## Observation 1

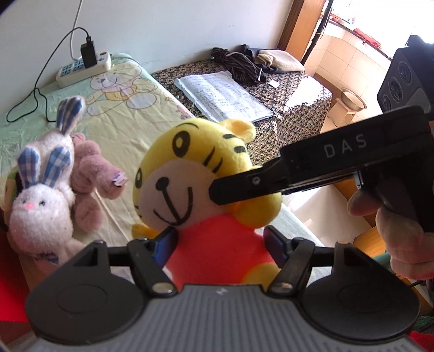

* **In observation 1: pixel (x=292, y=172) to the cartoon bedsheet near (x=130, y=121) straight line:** 35.0 centimeters
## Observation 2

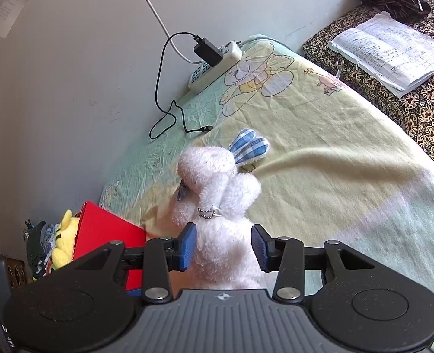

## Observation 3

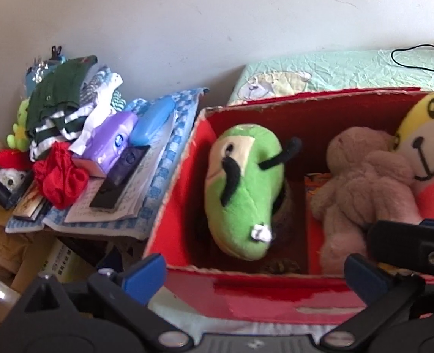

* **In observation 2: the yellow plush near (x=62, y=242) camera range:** 26.7 centimeters
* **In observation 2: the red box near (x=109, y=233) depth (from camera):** 33.9 centimeters
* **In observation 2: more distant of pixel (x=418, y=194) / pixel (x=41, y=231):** pixel (x=41, y=231)
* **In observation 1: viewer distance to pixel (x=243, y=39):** 81.6 centimeters
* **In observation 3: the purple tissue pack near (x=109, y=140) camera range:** 55.6 centimeters
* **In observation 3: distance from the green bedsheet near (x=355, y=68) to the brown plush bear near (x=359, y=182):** 41.6 centimeters
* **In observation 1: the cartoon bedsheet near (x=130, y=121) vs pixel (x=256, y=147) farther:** pixel (x=256, y=147)
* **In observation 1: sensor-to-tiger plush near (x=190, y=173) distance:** 14.2 centimeters
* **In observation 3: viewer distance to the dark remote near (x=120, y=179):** 53.5 centimeters
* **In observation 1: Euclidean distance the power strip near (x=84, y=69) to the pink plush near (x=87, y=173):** 38.9 centimeters
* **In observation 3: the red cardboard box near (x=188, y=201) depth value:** 26.4 centimeters
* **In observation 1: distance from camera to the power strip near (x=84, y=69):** 38.2 centimeters
